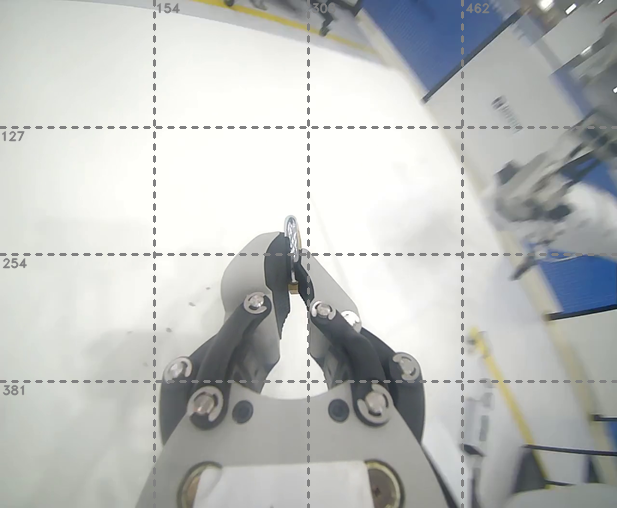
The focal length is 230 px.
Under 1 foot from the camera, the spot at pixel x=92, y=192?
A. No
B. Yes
B.
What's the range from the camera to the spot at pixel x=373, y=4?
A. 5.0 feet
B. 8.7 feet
B.
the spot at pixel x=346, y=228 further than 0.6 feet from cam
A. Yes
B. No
A.
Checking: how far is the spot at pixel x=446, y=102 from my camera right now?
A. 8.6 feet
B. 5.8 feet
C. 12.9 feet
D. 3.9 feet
A.
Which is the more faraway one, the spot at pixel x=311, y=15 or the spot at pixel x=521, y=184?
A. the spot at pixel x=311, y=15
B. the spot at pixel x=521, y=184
A.
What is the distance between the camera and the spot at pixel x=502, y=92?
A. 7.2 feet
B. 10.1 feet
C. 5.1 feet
A.
